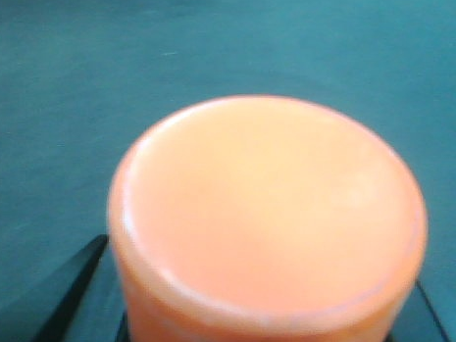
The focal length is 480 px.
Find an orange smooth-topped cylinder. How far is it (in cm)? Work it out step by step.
Location: (269, 221)
Edges: (111, 239), (426, 239)
Size in pixels = 426 - 111 = 315 px
Actual size ~ 4.9 cm
Depth = focal length * actual size / size in pixels = 480 * 4.9 / 315 = 7.5 cm
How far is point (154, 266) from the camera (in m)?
0.069
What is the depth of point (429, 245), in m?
0.458
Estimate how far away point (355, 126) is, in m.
0.093
